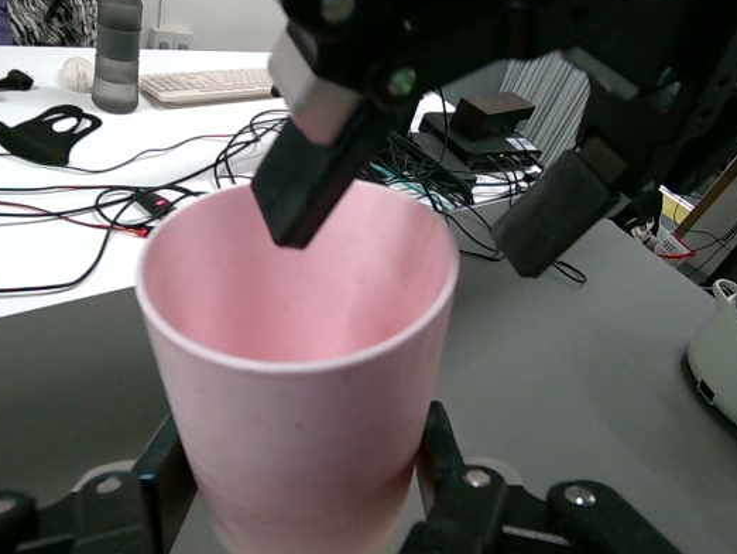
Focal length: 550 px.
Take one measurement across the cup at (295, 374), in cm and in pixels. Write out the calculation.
True span ~ 5.7 cm
Edge pixels: (153, 347), (430, 401)
Span in pixels = sqrt((430 - 153)**2 + (401 - 347)**2) = 282 px
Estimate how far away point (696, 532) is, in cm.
64.2
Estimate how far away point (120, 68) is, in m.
0.944
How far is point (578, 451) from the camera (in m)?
0.684
